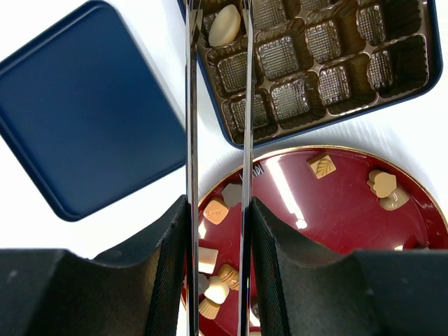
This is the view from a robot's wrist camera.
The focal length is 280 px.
**In an image editor, if I drag the lid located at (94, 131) horizontally until it overlaps the gripper, which direction, right or left, do I drag?**
right

**Gripper's trailing side when heading for the lid, camera view: left or right?**
right

